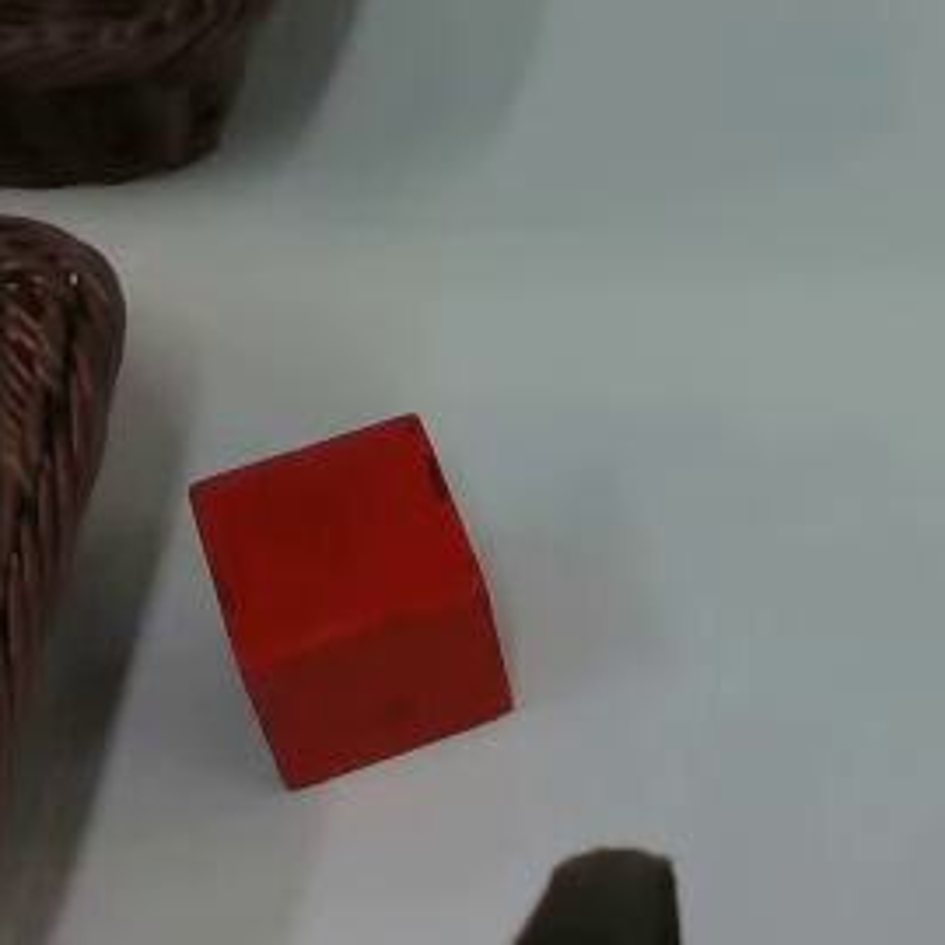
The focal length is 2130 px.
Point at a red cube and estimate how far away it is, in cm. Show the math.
Location: (351, 596)
Endpoints: (303, 449), (404, 751)
Size in the image = √((404 - 303)² + (751 - 449)²) = 318 px
Real size ≈ 6.6 cm
Depth = focal length · real size / size in the image = 2130 · 6.6 / 318 = 44.2 cm
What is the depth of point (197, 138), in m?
0.549
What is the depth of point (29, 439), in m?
0.424
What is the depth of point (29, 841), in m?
0.435
